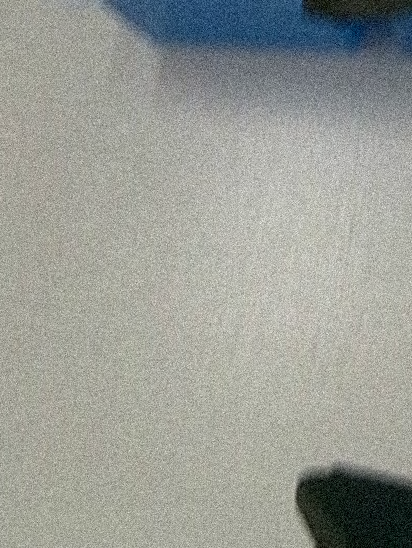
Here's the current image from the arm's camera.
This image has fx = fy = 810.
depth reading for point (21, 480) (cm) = 49.7
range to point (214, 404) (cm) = 45.8
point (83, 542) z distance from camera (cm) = 48.0
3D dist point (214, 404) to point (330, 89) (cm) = 18.7
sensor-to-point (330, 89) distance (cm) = 44.8
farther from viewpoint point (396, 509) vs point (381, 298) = point (381, 298)
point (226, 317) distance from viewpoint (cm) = 45.9
